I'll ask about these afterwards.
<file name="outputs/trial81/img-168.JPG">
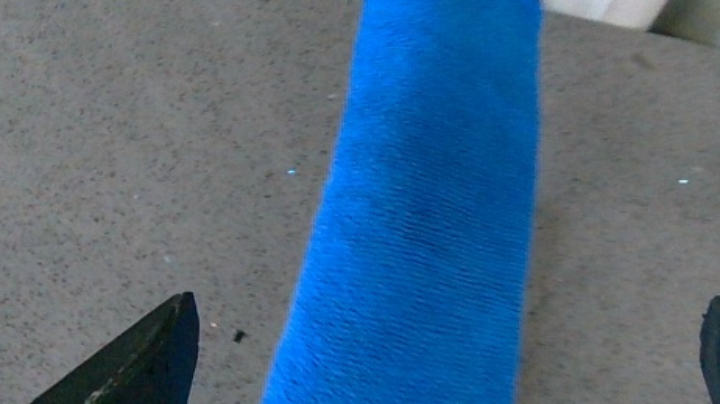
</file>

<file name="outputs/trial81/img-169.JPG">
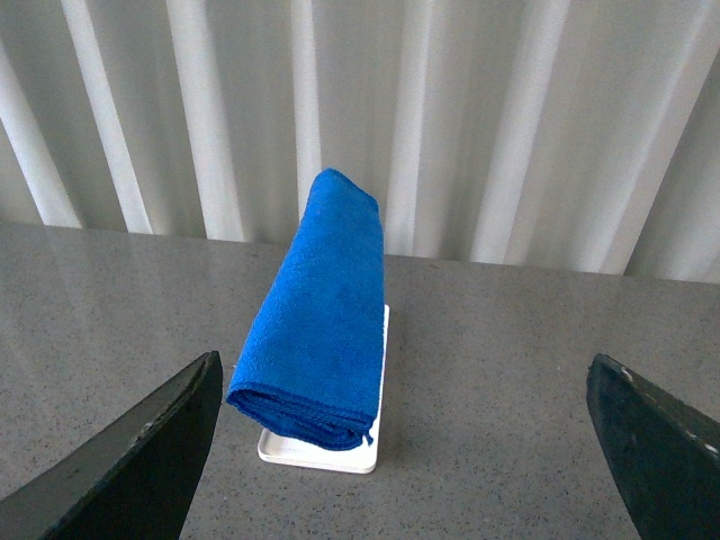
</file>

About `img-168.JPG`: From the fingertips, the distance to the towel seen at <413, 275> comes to 15 centimetres.
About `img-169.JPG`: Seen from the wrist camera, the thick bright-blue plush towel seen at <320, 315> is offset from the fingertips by 4 centimetres to the left.
